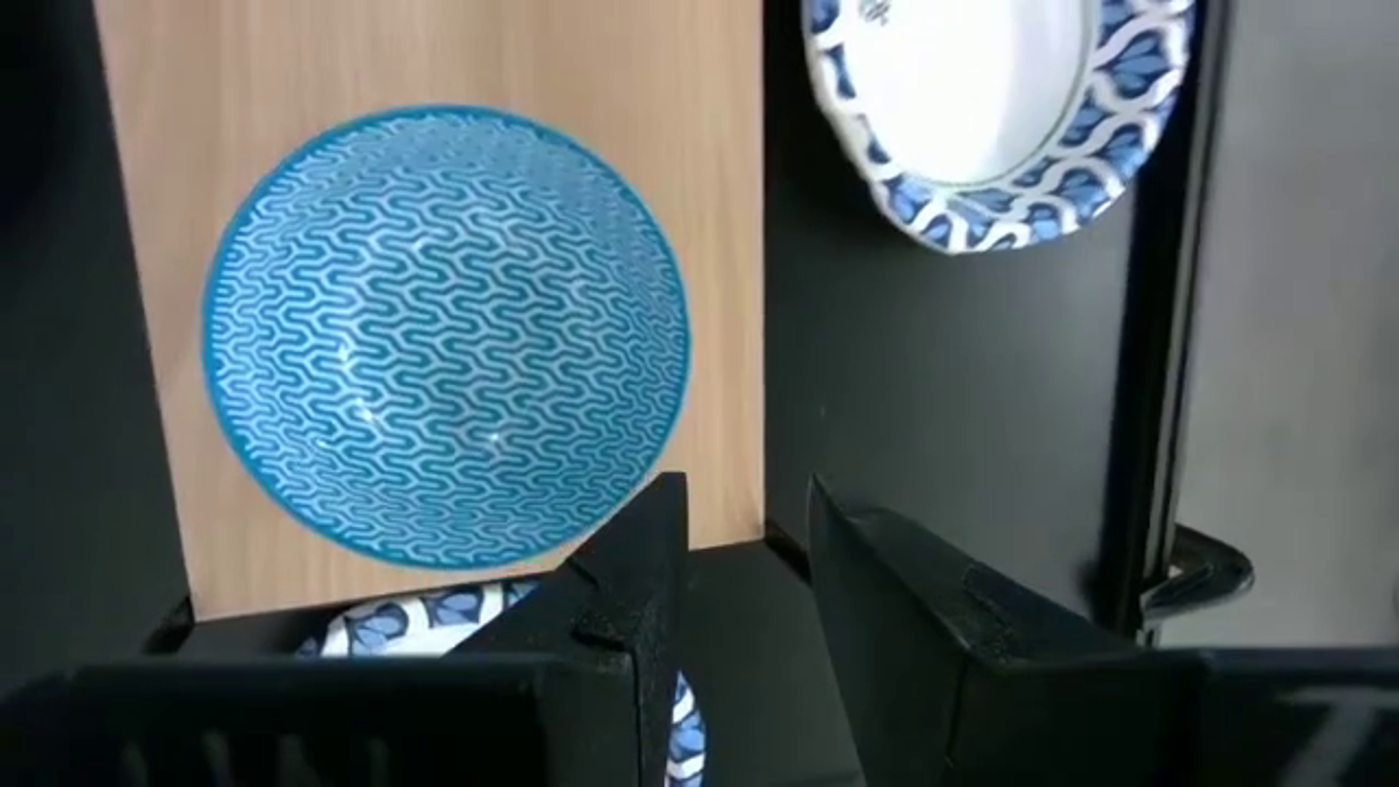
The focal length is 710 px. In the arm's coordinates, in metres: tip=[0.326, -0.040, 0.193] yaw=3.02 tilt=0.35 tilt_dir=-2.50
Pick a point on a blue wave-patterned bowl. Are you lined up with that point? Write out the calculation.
Blue wave-patterned bowl: at (449, 329)
Spot straight below the gripper: (653, 422)
Offset right in the picture ≈ -0.052 m
Offset up in the picture ≈ 0.026 m
Picture right, in the arm's axes = (cos(yaw), sin(yaw)) = (cos(3.02), sin(3.02)) = (-0.993, 0.121)
Picture up, in the arm's axes = (-sin(yaw), cos(yaw)) = (-0.121, -0.993)
Move = offset right × picture right + offset up × picture up = -0.052 × (-0.993, 0.121) + 0.026 × (-0.121, -0.993) = (0.048, -0.032) m
Goal = tip + move = (0.326, -0.040) + (0.048, -0.032) = (0.374, -0.072) m
Distance to move = √(0.048² + (-0.032)²) = 0.058 m
Lined up (within 0.02 m)? 0.058 ≥ 0.02, so no
